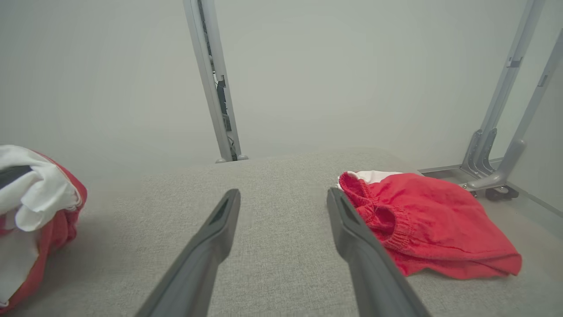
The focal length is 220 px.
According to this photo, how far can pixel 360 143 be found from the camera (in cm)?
80.8

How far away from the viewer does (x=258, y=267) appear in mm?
226

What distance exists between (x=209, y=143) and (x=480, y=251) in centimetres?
70.9

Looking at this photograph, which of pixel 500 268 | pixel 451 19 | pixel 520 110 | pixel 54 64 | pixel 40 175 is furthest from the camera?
pixel 520 110

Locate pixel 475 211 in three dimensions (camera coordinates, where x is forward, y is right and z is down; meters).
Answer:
(0.237, 0.218, 0.039)

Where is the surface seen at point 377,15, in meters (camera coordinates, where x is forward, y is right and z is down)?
(0.601, 0.274, -0.458)

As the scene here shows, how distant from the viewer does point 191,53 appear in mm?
593

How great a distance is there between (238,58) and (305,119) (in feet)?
0.92

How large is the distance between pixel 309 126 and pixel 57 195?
2.210 feet

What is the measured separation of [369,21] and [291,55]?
0.788ft

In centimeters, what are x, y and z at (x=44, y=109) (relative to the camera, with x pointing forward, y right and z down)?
(59.4, -68.6, -19.5)

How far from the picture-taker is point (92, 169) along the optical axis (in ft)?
2.32

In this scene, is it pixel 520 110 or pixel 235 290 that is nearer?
pixel 235 290

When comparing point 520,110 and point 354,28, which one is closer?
point 354,28

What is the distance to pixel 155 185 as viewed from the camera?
386mm

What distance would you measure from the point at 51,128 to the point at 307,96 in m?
0.79

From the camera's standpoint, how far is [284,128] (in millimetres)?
747

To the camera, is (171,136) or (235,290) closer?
(235,290)

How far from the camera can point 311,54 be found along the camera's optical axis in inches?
24.99

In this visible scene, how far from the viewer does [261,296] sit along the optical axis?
0.663ft

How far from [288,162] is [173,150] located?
0.47m

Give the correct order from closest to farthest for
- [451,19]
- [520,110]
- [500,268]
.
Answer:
[500,268] → [451,19] → [520,110]

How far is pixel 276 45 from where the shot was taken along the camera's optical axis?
24.11 inches
